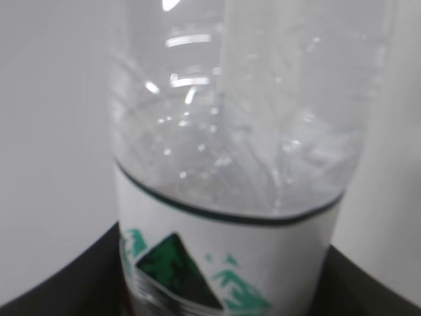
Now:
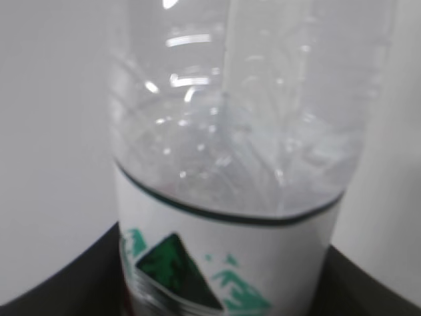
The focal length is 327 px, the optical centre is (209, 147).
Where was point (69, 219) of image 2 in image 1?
[70, 222]
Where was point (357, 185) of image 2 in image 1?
[358, 184]
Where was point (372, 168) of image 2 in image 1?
[373, 167]
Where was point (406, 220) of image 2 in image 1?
[408, 218]
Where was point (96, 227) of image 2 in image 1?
[97, 231]
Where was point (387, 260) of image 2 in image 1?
[389, 259]
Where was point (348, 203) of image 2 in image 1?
[349, 202]
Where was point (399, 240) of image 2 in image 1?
[401, 239]
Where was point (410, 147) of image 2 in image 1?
[410, 145]
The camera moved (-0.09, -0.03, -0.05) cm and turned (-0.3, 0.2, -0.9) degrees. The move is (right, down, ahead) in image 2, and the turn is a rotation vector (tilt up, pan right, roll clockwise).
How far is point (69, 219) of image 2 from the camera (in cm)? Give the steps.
Match in image 1: (70, 222)
Lens distortion: small
Without the rotation = (70, 222) rotated by (0.3, -0.2, 0.9) degrees = (68, 218)
Disparity in x = 68 − 69 = -1 px, too small to triangulate
Depth by eye ≈ 30.9 cm
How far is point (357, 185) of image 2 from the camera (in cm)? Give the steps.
Match in image 1: (358, 184)
Lens distortion: small
Without the rotation = (358, 184) rotated by (0.3, -0.2, 0.9) degrees = (356, 185)
Disparity in x = 356 − 357 = -1 px, too small to triangulate
Depth by eye ≈ 27.0 cm
